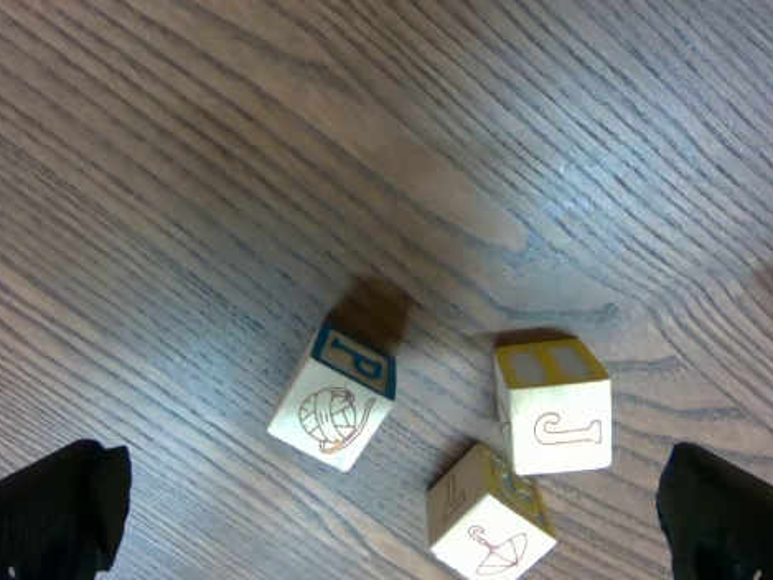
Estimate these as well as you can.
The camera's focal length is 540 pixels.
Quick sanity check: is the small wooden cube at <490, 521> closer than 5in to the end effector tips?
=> yes
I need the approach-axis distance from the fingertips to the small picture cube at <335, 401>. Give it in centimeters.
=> 5.9cm
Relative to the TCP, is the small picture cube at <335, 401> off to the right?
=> no
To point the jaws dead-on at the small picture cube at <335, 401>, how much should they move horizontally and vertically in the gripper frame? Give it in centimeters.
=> 1.1cm left, then 3.0cm down
